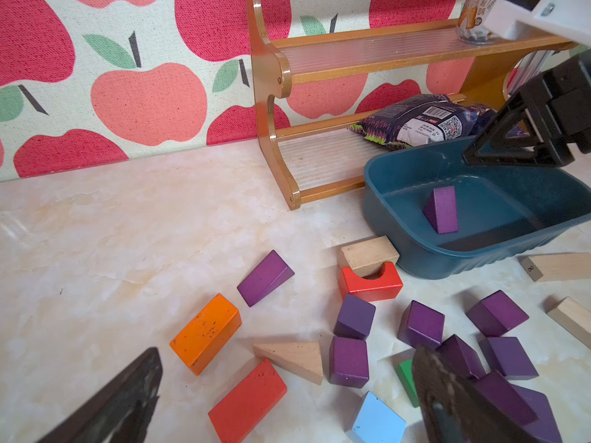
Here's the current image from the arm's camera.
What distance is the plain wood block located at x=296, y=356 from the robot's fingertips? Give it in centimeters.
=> approx 13.2cm
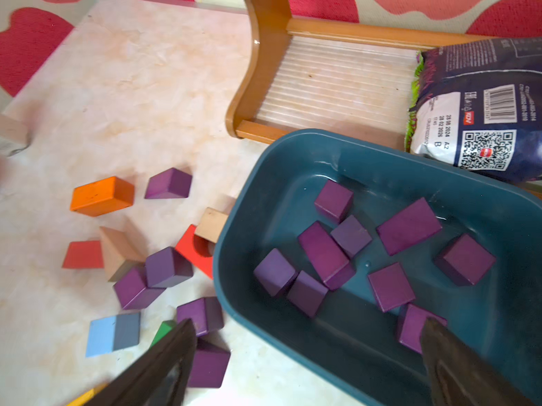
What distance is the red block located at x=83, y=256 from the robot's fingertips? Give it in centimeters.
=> approx 31.6cm
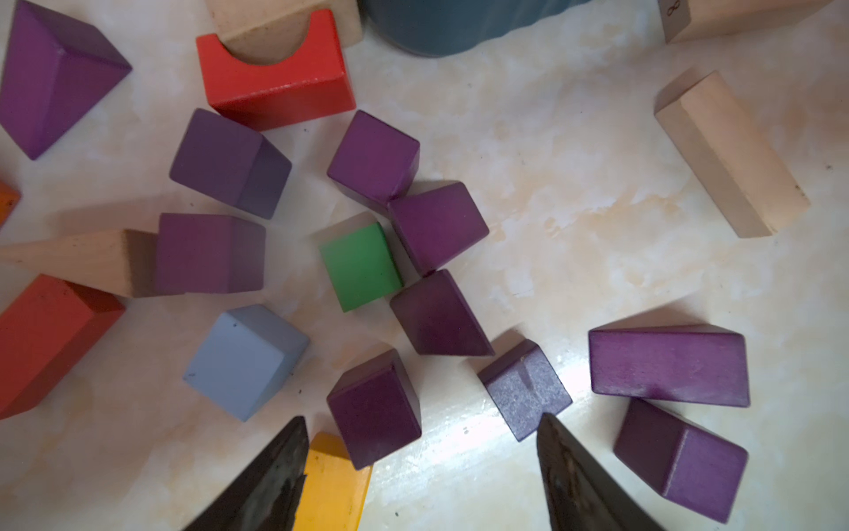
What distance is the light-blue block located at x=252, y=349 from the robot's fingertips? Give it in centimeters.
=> approx 7.0cm
